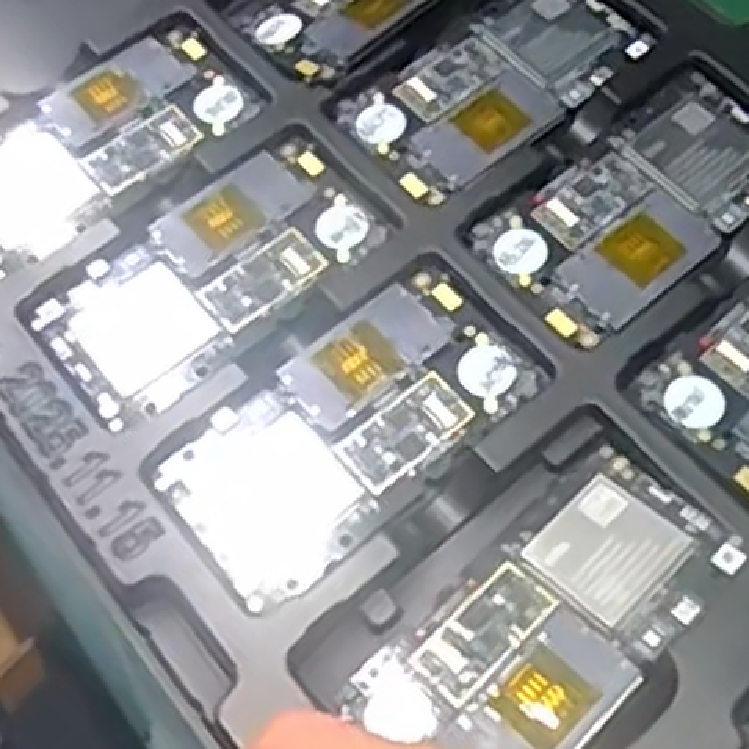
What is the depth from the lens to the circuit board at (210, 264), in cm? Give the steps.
Edges: (73, 384), (344, 179)
True span across the line of sight ~ 12.8 cm
Apparent span = sqrt((344 - 73)**2 + (384 - 179)**2) = 340 px
Focal length ~ 1220 px
Distance from the camera = focal length * true span / apparent span = 1220 * 12.8 / 340 = 45.9 cm
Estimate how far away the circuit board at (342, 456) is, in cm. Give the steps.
Edges: (205, 552), (480, 314)
True span across the line of sight ~ 12.5 cm
Apparent span = sqrt((480 - 205)**2 + (552 - 314)**2) = 364 px
Distance from the camera = focal length * true span / apparent span = 1220 * 12.5 / 364 = 41.9 cm
